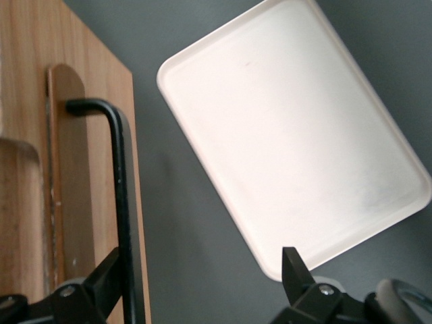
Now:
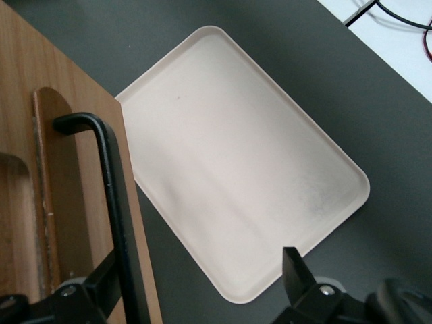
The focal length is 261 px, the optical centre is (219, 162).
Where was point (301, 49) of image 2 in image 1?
[390, 33]
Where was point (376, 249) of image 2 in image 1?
[423, 254]
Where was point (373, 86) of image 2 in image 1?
out of view
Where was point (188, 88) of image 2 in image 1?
[259, 56]
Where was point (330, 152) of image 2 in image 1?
[397, 151]
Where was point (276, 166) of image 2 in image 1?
[338, 155]
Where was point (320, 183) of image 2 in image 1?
[380, 180]
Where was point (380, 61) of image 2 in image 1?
out of view
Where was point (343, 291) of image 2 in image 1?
on the gripper
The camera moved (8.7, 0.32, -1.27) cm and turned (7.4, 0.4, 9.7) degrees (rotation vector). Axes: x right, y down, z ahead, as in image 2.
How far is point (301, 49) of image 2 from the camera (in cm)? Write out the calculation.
Same point in image 1: (390, 33)
Lens distortion: small
Without the rotation = (390, 33) rotated by (-7.4, -0.4, -9.7) degrees = (358, 48)
Parallax in x = 358 - 301 = 57 px
Pixels from centre = 358 - 219 = 139 px
Depth = (focal length * move right - pixels from centre * move ahead) / parallax = (261 * 8.7 - 139 * (-1.27)) / 57 = (2270.7 - (-176.53)) / 57 = 2447.23 / 57 = 42.9 cm
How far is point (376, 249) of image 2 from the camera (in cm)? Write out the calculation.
Same point in image 1: (423, 254)
Lens distortion: small
Without the rotation = (423, 254) rotated by (-7.4, -0.4, -9.7) degrees = (446, 255)
Parallax in x = 446 - 376 = 70 px
Pixels from centre = 446 - 219 = 227 px
Depth = (focal length * move right - pixels from centre * move ahead) / parallax = (261 * 8.7 - 227 * (-1.27)) / 70 = (2270.7 - (-288.29)) / 70 = 2558.99 / 70 = 36.6 cm
